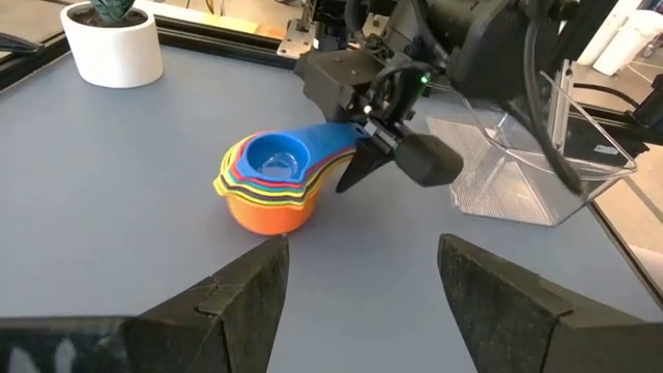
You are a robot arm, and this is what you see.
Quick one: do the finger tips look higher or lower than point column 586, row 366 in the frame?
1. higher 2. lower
1
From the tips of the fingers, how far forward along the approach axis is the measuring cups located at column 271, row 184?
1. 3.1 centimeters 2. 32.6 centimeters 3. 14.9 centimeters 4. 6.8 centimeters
3
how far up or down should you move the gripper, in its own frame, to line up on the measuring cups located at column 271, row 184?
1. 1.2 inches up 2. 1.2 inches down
2
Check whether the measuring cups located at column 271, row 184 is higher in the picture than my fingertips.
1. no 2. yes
2
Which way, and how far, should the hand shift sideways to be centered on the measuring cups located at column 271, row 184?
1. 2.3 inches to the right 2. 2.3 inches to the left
2
